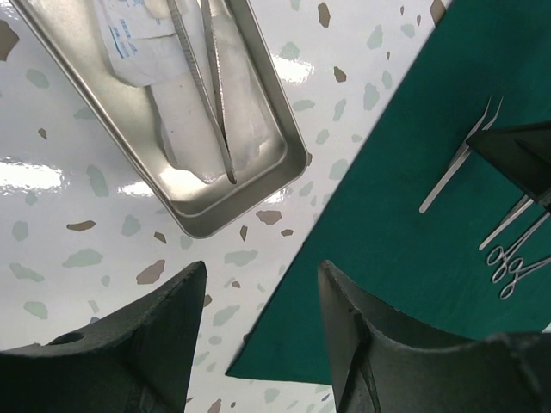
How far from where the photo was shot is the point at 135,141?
185 millimetres

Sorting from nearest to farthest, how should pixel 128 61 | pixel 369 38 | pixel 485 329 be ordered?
pixel 128 61
pixel 369 38
pixel 485 329

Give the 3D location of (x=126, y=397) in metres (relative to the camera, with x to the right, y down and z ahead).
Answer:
(-0.032, 0.039, 0.068)

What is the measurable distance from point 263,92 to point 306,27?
1.83 inches

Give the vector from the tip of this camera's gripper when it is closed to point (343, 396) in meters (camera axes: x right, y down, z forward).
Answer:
(0.027, 0.031, -0.049)

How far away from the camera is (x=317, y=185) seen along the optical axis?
0.25 meters

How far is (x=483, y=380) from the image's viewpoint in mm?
39

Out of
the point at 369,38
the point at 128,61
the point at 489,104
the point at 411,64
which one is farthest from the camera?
the point at 489,104

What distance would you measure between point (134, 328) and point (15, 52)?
148 mm

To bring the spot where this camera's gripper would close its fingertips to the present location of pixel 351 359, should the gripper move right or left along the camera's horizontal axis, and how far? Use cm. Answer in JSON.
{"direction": "right", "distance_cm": 2.7}

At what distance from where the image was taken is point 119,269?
0.21 m

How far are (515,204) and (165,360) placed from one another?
0.43 m

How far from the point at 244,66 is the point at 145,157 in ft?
0.25

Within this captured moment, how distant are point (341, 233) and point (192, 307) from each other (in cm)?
18.2

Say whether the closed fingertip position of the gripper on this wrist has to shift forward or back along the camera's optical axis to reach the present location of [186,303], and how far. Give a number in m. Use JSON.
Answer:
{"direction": "back", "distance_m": 0.035}

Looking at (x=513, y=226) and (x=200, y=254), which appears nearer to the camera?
(x=200, y=254)

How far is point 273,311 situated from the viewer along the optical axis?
284 millimetres

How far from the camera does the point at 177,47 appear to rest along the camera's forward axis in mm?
165

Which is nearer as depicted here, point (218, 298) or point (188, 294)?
point (188, 294)

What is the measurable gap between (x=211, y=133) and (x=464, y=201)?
27.9 cm

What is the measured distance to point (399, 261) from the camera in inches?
13.14

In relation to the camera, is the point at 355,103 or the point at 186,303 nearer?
the point at 186,303

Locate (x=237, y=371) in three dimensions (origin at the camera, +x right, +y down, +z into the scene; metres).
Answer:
(-0.039, 0.142, 0.293)

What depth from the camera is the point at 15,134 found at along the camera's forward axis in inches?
6.33

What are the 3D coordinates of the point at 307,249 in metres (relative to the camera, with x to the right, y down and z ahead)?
(0.022, 0.032, 0.274)

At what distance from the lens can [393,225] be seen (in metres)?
0.31

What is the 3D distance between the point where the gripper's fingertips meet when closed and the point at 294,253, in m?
0.12
